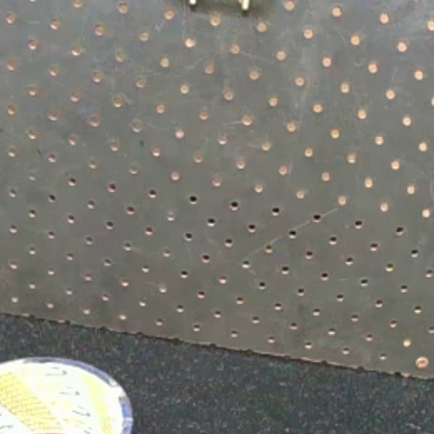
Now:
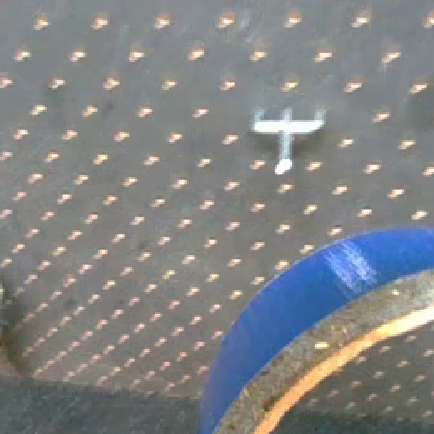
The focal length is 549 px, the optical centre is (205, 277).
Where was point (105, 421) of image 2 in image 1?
out of view
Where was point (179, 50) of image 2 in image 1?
out of view
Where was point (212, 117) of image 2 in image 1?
out of view
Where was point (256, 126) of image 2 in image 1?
out of view
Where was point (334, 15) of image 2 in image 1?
out of view
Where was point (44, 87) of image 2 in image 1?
out of view
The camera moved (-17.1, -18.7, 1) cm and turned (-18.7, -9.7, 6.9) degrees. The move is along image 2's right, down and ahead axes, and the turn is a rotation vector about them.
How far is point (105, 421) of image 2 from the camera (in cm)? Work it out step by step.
Match in image 1: out of view, so can't triangulate
Depth by eye ~ 40.3 cm
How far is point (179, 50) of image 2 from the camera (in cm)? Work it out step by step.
Match in image 1: out of view, so can't triangulate
Depth by eye ~ 22.0 cm
